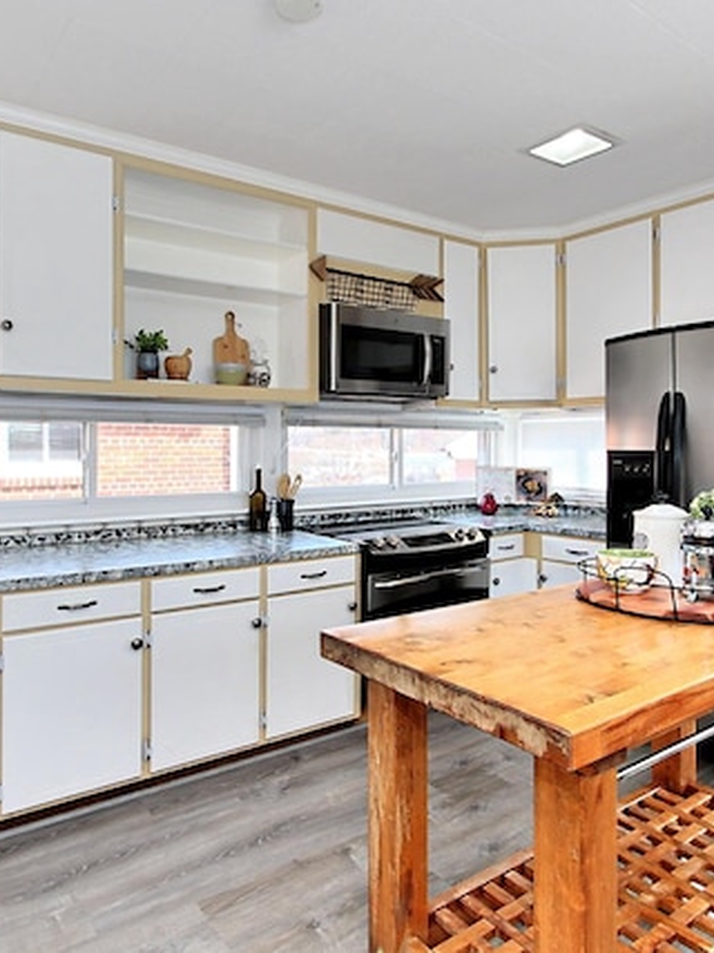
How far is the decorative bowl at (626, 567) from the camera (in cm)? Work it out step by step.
Edges: (595, 571), (657, 571)
Actual size ≈ 15.4 cm
Apparent size = 657 - 595 = 62 px
Focal length ≈ 680 px
Depth = focal length * actual size / apparent size = 680 * 15.4 / 62 = 168.9 cm
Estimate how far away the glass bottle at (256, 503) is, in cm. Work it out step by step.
Edges: (259, 468), (257, 532)
Actual size ≈ 31.8 cm
Apparent size = sqrt((259 - 257)^2 + (532 - 468)^2) = 64 px
Depth = focal length * actual size / apparent size = 680 * 31.8 / 64 = 337.9 cm
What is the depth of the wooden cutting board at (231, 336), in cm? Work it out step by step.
Edges: (231, 311), (231, 364)
Actual size ≈ 25.4 cm
Apparent size = 364 - 311 = 53 px
Depth = focal length * actual size / apparent size = 680 * 25.4 / 53 = 325.9 cm
